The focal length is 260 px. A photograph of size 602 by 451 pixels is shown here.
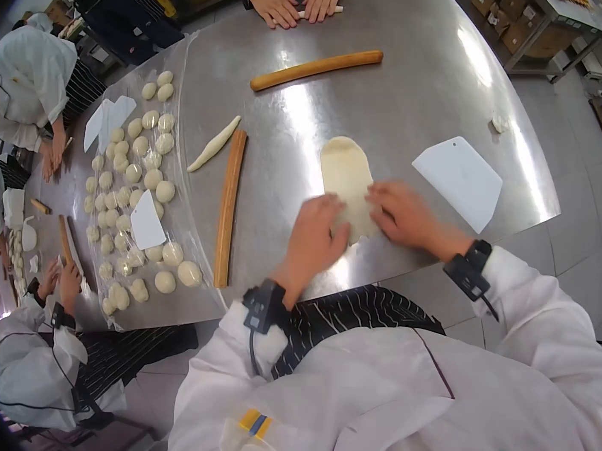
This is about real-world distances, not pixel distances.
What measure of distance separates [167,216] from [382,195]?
447 mm

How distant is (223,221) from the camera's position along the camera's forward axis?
48.9 centimetres

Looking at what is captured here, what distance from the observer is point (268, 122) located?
1.680 ft

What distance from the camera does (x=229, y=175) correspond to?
1.622ft

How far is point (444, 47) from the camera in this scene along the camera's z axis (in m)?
0.46

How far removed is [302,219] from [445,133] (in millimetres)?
337

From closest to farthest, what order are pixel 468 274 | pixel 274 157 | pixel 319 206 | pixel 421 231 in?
pixel 468 274 → pixel 421 231 → pixel 319 206 → pixel 274 157

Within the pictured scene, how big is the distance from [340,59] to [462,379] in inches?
22.55

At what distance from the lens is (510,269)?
0.27 metres

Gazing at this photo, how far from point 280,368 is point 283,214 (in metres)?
0.30

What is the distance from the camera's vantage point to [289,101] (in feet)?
1.68

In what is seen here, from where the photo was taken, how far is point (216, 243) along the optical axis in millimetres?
489

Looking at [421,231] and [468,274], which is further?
[421,231]

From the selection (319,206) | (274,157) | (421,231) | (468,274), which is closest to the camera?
(468,274)

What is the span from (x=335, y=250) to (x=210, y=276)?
0.880 ft

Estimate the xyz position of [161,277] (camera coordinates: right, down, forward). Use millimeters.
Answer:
(-304, 110, 501)

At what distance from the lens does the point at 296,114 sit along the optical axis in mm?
507

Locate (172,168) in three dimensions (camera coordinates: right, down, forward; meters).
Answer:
(-0.295, -0.123, 0.535)

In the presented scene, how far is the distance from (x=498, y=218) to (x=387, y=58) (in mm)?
426

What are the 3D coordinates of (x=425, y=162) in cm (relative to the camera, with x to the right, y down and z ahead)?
(23.0, -12.0, 44.4)

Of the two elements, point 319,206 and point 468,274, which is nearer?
point 468,274

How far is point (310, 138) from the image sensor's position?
19.49 inches
